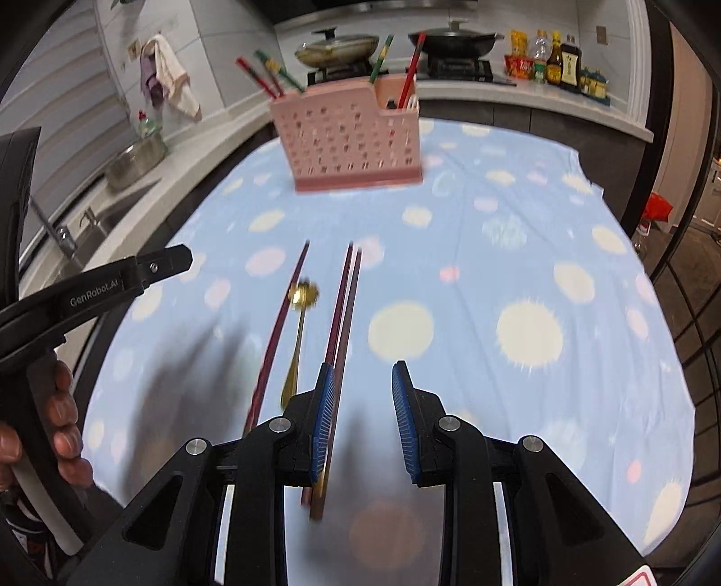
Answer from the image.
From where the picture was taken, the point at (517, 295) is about 0.218 m away.
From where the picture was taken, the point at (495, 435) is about 0.155 m away.
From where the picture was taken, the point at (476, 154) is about 0.388 m away.
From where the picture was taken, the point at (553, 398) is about 0.159 m away.
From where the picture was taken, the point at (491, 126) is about 0.637 m away.
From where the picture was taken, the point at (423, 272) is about 0.249 m away.
